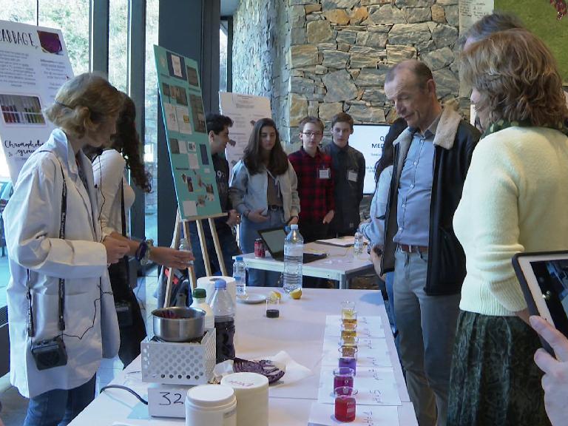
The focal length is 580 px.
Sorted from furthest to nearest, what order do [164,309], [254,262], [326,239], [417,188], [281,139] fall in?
[281,139] > [326,239] > [254,262] > [417,188] > [164,309]

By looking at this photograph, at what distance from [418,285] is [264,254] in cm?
151

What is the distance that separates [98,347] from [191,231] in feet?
9.33

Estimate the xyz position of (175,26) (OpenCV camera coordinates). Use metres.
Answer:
(-1.19, -2.05, 6.44)

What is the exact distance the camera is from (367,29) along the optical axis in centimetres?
622

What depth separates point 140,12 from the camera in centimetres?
612

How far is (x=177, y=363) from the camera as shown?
4.23 ft

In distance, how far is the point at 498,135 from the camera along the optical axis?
1509 mm

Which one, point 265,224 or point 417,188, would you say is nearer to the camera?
point 417,188

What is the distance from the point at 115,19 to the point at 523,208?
5179 millimetres

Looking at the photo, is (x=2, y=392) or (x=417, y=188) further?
(x=2, y=392)

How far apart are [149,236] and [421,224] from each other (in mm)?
4903

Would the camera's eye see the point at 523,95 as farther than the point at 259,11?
No

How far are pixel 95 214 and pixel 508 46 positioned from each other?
4.90ft

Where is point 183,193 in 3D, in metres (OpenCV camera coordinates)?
(-0.58, -0.11, 3.38)

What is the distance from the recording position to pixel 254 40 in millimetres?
8115

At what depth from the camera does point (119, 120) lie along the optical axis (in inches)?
114

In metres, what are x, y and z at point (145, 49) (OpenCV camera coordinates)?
(-1.47, -1.74, 6.21)

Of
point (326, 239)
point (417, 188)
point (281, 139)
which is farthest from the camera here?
point (281, 139)

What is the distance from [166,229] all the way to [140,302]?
123cm

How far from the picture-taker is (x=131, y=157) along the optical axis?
3.01 metres

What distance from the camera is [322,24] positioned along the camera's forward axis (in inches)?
245

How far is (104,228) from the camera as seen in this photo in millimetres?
2637
